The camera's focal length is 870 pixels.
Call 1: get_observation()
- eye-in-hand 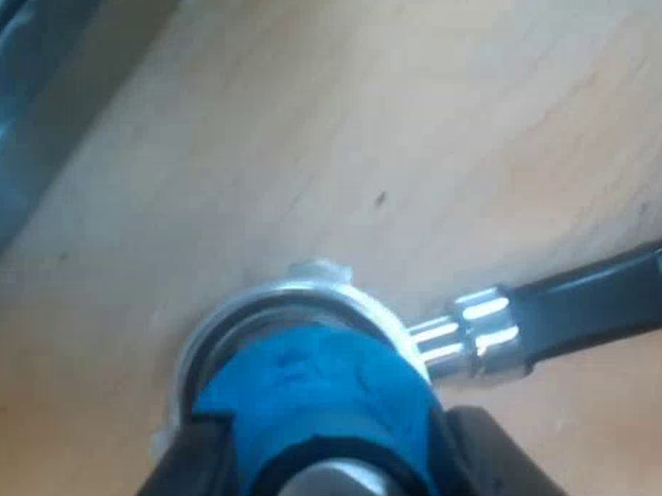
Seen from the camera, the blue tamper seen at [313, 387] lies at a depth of 136 mm.
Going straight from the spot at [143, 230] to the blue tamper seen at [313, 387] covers 112 mm.
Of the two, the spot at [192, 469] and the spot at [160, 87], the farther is the spot at [160, 87].
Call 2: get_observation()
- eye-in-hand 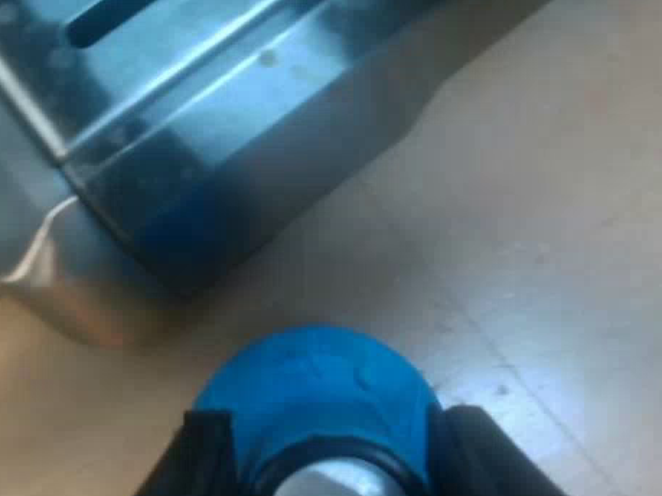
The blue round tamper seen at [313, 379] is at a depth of 137 mm.
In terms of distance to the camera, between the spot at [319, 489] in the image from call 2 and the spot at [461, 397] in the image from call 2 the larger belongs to the spot at [461, 397] in the image from call 2.
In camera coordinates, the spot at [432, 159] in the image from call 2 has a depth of 193 mm.
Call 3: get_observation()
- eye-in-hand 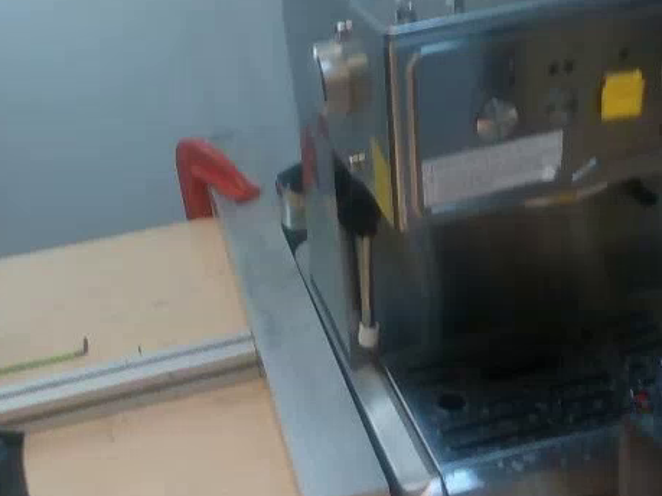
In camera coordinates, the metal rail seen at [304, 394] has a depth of 578 mm.
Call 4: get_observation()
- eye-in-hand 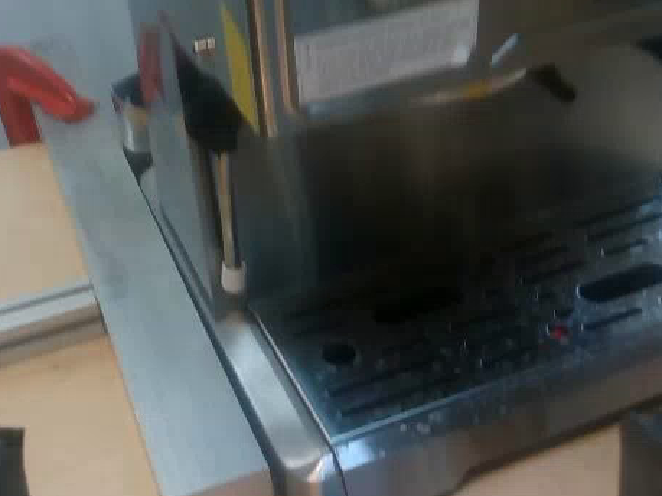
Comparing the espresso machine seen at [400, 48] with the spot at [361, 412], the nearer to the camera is the espresso machine seen at [400, 48].
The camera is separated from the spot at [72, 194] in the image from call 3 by 925 mm.
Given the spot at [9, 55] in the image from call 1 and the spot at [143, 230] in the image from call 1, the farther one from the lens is the spot at [143, 230] in the image from call 1.
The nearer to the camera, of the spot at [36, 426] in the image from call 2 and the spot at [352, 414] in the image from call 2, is the spot at [352, 414] in the image from call 2.
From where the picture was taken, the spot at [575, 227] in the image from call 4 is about 535 mm away.
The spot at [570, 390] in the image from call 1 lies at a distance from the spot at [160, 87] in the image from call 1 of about 142 mm.
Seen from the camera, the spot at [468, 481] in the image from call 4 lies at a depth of 450 mm.
